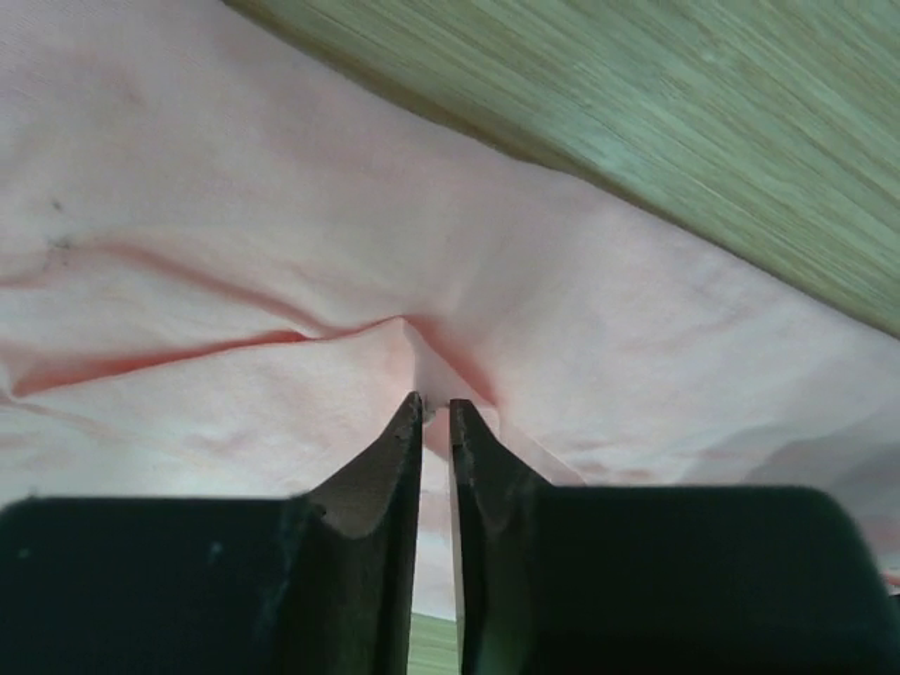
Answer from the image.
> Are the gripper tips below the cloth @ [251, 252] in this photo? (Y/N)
Y.
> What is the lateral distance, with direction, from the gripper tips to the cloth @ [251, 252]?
Roughly 4.8 centimeters left.
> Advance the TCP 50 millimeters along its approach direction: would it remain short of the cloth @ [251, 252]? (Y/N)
N.
